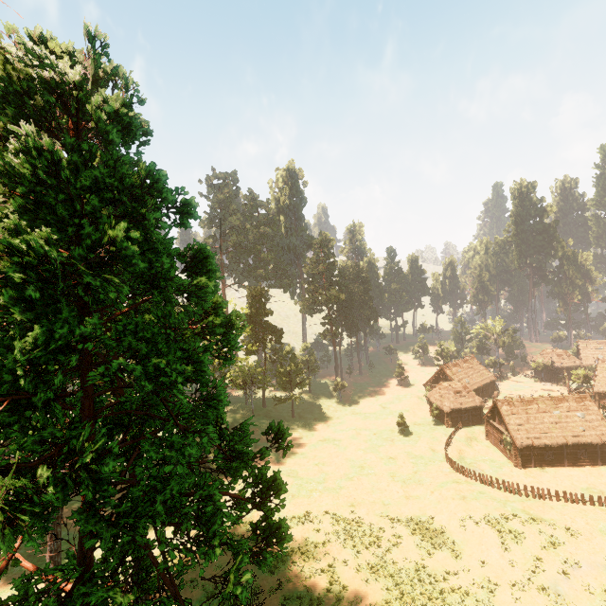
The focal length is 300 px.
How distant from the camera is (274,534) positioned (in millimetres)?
8734

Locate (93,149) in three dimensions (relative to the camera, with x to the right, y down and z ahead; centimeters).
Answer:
(-511, -375, 738)

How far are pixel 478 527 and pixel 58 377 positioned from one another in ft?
118

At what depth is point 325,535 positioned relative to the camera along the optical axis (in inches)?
1158

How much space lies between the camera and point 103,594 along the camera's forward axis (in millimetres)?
6020

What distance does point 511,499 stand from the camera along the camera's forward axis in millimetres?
30969

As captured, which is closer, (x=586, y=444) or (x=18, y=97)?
(x=18, y=97)

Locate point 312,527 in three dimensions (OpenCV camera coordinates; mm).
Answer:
(1003, 22695, 30578)

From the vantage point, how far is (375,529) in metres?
29.8

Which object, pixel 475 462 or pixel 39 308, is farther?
pixel 475 462

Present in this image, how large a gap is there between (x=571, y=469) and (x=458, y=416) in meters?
15.0

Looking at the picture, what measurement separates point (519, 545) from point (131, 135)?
3780 centimetres

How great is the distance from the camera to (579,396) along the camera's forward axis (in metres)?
42.4

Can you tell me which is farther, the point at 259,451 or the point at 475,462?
the point at 475,462

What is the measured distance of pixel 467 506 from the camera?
30344 millimetres

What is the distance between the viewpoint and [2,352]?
6809mm

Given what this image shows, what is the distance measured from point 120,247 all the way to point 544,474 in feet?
171

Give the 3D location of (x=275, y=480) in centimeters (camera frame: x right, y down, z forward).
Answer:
(-83, 530, 905)

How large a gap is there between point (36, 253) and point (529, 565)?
3614 centimetres

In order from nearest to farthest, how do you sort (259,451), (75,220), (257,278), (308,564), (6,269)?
(6,269) < (75,220) < (259,451) < (308,564) < (257,278)

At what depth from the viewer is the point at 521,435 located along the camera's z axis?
40.3 m

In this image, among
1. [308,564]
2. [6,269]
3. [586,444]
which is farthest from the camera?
[586,444]

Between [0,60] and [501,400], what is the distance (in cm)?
5499
